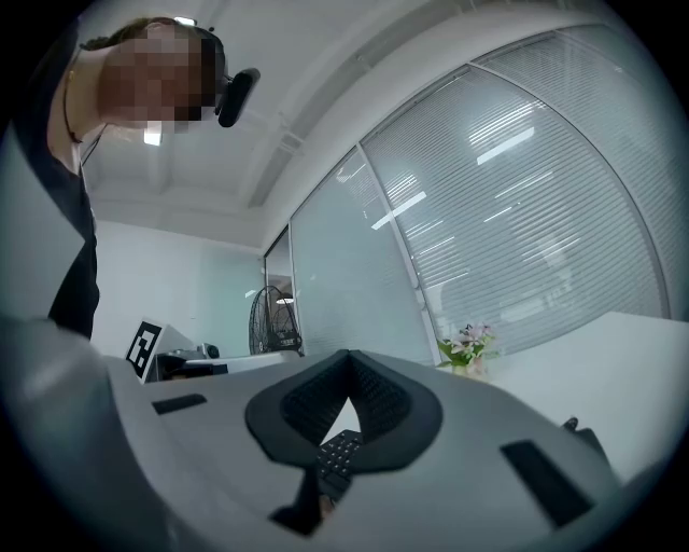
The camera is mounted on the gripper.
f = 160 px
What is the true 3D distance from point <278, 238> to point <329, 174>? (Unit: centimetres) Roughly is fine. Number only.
106
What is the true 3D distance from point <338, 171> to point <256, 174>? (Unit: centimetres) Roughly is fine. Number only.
150
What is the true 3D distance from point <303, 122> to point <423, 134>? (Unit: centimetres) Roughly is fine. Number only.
166
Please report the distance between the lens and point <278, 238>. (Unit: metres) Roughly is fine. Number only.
1.93
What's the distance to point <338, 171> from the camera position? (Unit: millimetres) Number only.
1208
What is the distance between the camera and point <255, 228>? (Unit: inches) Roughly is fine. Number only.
94
